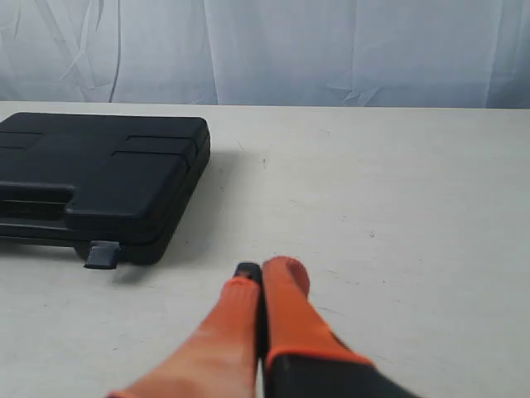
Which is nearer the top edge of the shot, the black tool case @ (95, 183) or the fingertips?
the black tool case @ (95, 183)
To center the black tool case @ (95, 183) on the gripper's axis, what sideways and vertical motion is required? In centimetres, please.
left 16; down 7
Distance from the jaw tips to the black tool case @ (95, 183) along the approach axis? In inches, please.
11
